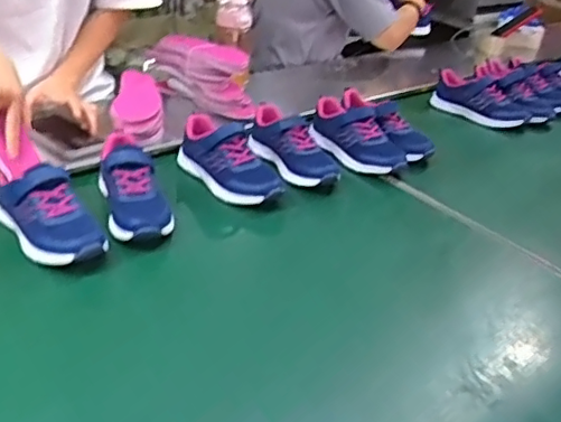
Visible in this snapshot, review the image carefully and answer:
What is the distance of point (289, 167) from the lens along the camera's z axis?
1101 mm

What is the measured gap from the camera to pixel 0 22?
1105 millimetres

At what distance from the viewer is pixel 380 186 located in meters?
1.131

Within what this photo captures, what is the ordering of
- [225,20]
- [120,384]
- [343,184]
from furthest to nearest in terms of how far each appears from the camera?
[225,20] → [343,184] → [120,384]

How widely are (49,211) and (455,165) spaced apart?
0.955m

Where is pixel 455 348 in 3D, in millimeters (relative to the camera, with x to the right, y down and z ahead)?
(206, 163, 762)

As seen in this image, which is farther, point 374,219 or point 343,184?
point 343,184

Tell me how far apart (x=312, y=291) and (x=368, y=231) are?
0.154m

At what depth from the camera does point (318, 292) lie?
831 millimetres

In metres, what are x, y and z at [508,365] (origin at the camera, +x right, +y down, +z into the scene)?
(0.265, 0.179, 0.747)

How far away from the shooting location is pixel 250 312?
0.841m

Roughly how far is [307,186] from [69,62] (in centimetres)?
50.6

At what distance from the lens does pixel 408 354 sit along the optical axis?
746 millimetres

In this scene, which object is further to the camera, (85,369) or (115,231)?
(115,231)

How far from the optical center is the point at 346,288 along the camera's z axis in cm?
82.3

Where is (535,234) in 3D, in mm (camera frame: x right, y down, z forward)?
(559, 52, 1404)

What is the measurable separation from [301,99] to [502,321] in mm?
1052

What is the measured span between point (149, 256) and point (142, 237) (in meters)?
0.028

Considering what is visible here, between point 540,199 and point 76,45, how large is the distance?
97.3 cm

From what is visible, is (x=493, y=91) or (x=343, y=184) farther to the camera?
(x=493, y=91)

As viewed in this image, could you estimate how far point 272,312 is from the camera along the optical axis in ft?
2.729

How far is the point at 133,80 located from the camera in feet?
4.030

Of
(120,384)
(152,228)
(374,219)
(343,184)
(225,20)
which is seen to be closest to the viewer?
(120,384)
